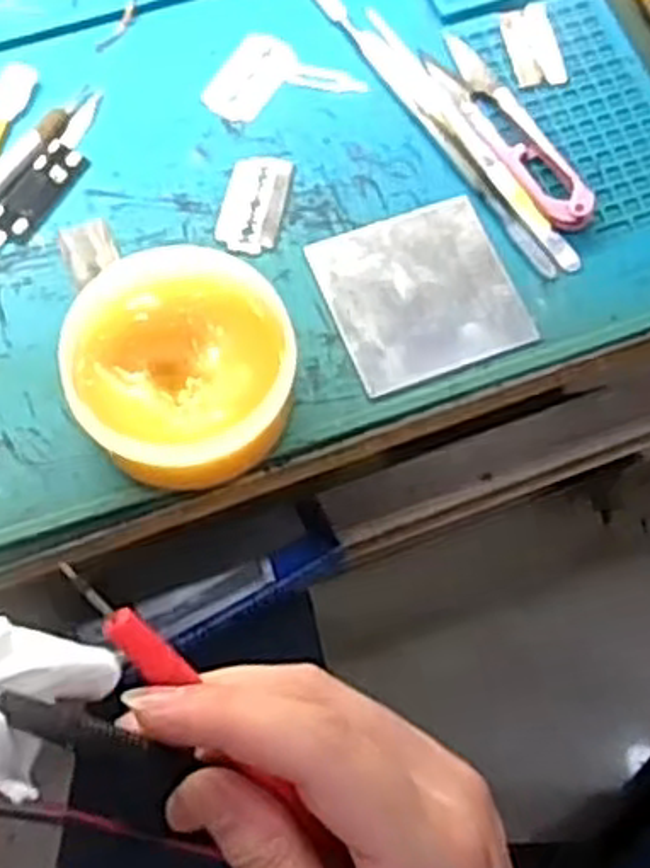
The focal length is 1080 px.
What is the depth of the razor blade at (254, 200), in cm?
41.9
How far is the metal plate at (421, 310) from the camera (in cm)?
40.4
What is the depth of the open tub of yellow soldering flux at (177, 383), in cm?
36.6
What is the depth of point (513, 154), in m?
0.42
